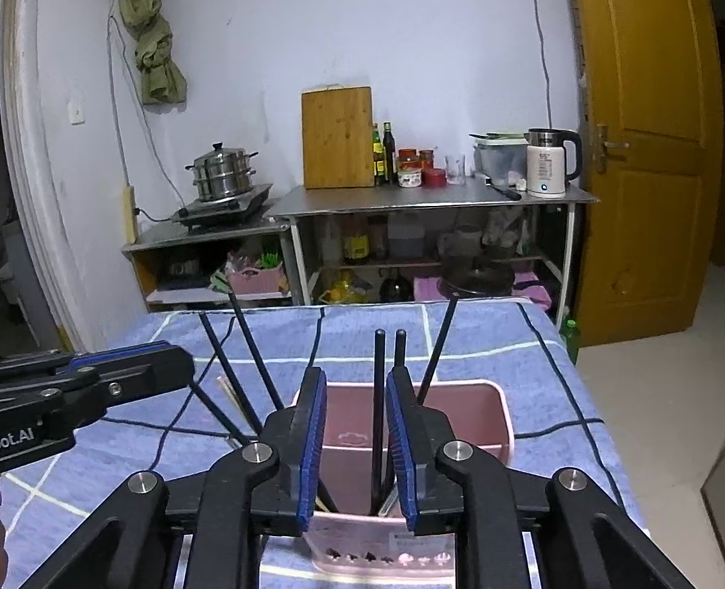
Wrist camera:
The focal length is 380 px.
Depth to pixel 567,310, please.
~141.0 cm

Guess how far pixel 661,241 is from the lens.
~126.4 cm

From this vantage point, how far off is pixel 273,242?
~136.2 cm

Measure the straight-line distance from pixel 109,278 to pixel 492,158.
~158.1 cm

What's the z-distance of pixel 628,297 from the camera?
~138.8 cm

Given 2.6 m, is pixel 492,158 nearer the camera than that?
yes

